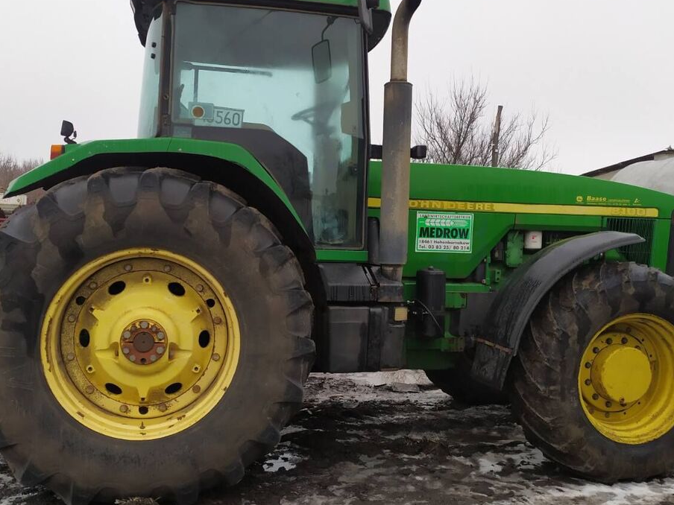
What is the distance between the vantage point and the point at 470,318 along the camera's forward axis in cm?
371

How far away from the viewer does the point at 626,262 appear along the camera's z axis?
3400 millimetres

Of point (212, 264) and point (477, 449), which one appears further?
point (477, 449)

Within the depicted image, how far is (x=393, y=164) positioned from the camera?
320cm

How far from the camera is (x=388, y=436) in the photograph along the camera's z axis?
3874 millimetres

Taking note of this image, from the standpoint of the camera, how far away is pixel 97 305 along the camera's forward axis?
271 centimetres

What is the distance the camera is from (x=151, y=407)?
2.72 metres

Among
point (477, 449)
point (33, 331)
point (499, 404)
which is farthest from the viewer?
point (499, 404)

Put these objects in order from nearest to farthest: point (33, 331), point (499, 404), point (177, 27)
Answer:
point (33, 331) → point (177, 27) → point (499, 404)

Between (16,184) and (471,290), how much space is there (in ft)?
8.26

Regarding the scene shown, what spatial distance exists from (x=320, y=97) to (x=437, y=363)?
5.54 feet

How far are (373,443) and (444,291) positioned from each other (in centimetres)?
102

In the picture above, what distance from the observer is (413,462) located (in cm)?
341

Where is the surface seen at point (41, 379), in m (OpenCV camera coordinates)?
(-1.23, 0.53, 2.53)

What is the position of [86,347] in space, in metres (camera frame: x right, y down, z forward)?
(-1.11, 0.42, 2.70)

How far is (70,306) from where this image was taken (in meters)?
2.67

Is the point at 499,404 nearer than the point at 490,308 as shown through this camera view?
No

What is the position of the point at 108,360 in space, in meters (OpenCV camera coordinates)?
(-1.00, 0.47, 2.67)

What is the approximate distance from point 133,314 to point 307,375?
81cm

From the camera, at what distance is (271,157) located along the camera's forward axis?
10.5 feet

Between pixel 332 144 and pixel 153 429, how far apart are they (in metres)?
1.69

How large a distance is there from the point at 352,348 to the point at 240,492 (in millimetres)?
870

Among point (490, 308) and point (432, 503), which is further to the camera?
point (490, 308)
